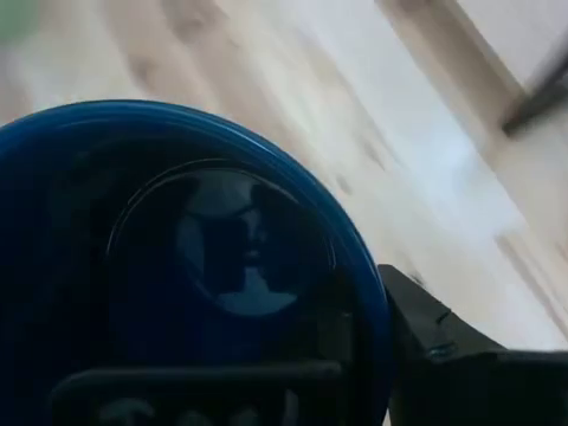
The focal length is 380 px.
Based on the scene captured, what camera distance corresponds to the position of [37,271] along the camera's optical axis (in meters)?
0.12

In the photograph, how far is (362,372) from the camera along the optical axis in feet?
0.25

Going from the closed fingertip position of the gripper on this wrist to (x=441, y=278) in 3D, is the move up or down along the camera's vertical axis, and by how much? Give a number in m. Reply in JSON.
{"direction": "down", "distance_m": 0.022}

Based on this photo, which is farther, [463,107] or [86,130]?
[463,107]

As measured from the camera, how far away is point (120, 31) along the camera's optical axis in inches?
13.07

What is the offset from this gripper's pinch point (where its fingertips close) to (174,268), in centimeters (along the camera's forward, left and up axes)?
(4.5, 6.2, -0.2)

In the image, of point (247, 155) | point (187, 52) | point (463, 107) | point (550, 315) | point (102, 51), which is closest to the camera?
point (247, 155)

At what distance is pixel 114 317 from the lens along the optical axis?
0.15 m

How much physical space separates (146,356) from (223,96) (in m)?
0.20

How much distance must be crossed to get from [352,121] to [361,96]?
19 mm

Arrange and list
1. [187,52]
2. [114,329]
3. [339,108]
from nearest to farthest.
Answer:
1. [114,329]
2. [339,108]
3. [187,52]

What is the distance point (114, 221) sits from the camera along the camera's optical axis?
0.14m

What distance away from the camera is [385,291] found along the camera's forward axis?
8.4 centimetres

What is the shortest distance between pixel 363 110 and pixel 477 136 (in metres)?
0.08

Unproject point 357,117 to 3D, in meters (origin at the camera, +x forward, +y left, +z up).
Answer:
(0.260, -0.051, 0.065)

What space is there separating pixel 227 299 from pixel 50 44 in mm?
327

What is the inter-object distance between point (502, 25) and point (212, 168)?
0.18 m

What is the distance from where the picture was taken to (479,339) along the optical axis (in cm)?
6.2

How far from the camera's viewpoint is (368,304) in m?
0.08

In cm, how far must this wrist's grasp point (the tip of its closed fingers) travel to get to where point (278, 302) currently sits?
4.7

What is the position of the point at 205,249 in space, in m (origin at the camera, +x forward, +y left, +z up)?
(0.150, 0.030, -0.014)

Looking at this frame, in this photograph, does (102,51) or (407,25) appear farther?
(102,51)

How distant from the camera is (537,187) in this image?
8.70 inches

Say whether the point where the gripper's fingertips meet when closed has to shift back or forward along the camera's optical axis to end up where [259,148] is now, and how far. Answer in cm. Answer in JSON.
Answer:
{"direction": "back", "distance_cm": 3.0}

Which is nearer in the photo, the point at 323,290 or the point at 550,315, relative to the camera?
the point at 323,290

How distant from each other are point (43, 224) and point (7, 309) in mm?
26

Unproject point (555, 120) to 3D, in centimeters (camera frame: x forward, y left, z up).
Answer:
(22.1, -16.7, 5.7)
